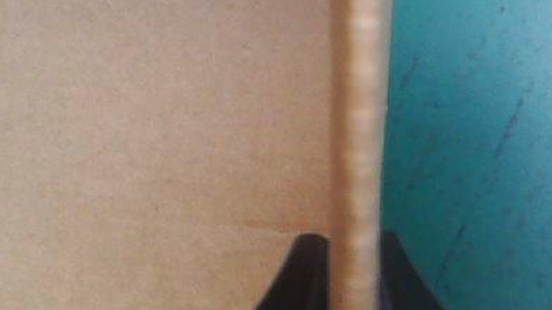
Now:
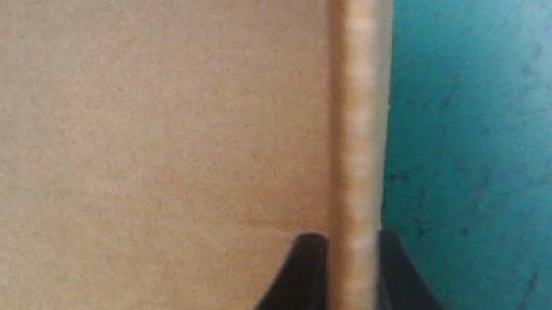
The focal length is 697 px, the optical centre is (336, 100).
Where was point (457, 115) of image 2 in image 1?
[413, 90]
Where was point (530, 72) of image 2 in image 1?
[475, 57]
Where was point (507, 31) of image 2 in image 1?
[460, 22]
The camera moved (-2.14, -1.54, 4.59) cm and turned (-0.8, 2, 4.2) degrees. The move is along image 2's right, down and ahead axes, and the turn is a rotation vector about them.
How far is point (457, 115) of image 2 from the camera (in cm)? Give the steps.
In image 1: (413, 90)
Lens distortion: small
Without the rotation = (413, 90) rotated by (0.8, -2, -4.2) degrees = (387, 76)
Disparity in x = 387 − 457 = -70 px
Pixels from centre = 387 − 336 = 51 px
Depth = (focal length × move right − pixels from centre × move ahead) / disparity = (697 × (-2.14) − 51 × 4.59) / (-70) = (-1491.58 − 234.09) / (-70) = -1725.67 / (-70) = 24.7 cm
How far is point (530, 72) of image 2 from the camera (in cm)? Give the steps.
In image 1: (475, 57)
Lens distortion: small
Without the rotation = (475, 57) rotated by (0.8, -2, -4.2) degrees = (446, 38)
Disparity in x = 446 − 530 = -84 px
Pixels from centre = 446 − 336 = 110 px
Depth = (focal length × move right − pixels from centre × move ahead) / disparity = (697 × (-2.14) − 110 × 4.59) / (-84) = (-1491.58 − 504.9) / (-84) = -1996.48 / (-84) = 23.8 cm
